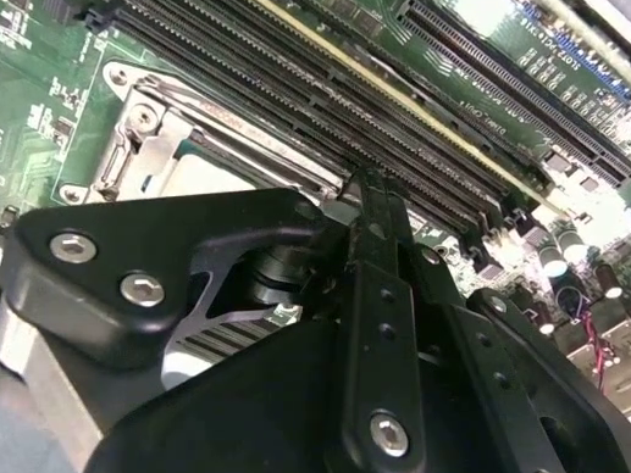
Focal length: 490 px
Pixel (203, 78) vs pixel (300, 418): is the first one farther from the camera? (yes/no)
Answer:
yes
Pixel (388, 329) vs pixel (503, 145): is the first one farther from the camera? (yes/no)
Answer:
no
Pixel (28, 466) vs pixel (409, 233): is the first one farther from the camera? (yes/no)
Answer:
yes
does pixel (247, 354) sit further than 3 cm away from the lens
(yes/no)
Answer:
yes
